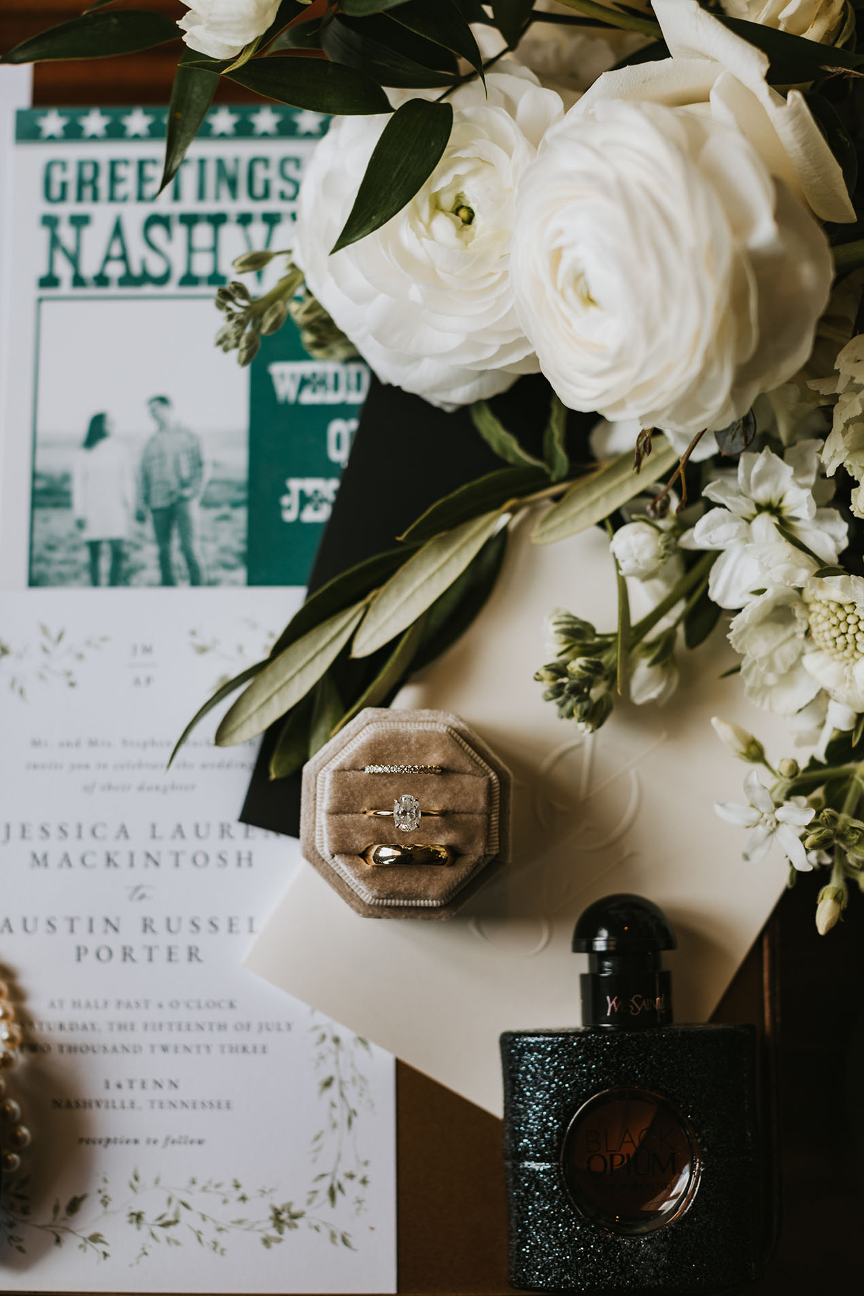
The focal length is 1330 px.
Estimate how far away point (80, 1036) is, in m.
0.352
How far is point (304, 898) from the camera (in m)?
0.344
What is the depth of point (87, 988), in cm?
35.2
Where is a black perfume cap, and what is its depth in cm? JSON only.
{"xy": [625, 963], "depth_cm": 31.0}
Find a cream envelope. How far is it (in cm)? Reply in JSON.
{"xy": [557, 844], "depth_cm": 34.4}
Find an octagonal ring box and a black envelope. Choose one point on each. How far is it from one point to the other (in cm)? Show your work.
Octagonal ring box: at (446, 792), depth: about 31.4 cm
Black envelope: at (391, 503), depth: about 35.3 cm
Difference across the image: about 7.4 cm
Depth difference = 35.3 - 31.4 = 3.9 cm
Distance = sqrt(difference across the image^2 + depth difference^2) = sqrt(7.4^2 + 3.9^2) = 8.4 cm
